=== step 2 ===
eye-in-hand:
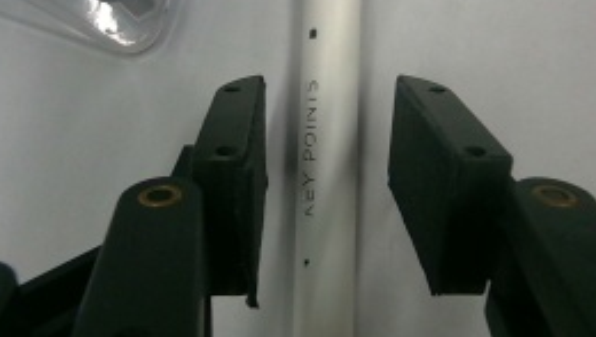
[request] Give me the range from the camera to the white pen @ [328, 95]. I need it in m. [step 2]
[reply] As far as I can tell, the white pen @ [328, 95] is 0.105 m from the camera.
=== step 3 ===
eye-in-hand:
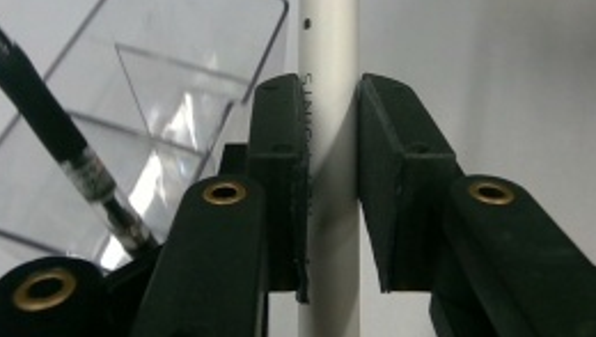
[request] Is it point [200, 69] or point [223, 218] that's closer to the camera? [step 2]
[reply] Comparing how far point [200, 69] and point [223, 218] are from the camera, the nearer is point [223, 218].
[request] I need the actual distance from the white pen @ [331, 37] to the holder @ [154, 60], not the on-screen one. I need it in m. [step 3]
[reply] The actual distance between the white pen @ [331, 37] and the holder @ [154, 60] is close to 0.162 m.
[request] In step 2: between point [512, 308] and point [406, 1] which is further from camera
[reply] For point [512, 308] versus point [406, 1], the deeper object is point [406, 1].
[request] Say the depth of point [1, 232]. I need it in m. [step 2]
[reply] Measured from the camera, point [1, 232] is 0.117 m away.
